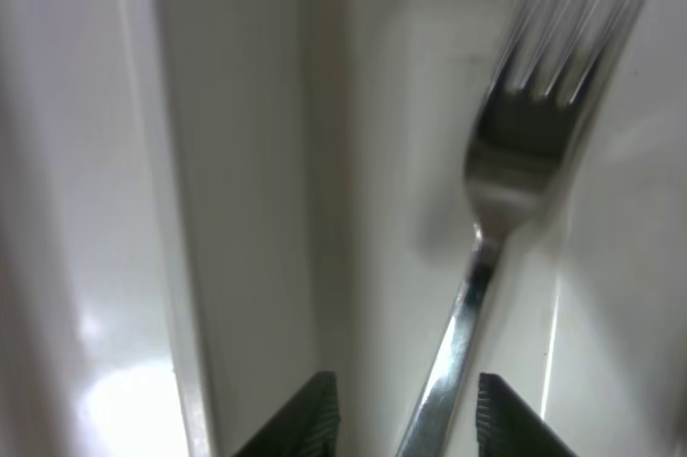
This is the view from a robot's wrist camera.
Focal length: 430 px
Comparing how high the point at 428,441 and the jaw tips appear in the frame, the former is lower.
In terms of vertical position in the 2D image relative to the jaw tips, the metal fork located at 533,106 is further up.
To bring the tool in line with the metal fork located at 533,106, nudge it right.
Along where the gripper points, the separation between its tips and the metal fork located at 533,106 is 0.046 metres.
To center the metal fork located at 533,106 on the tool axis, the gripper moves 0.035 metres right and 0.055 metres up.
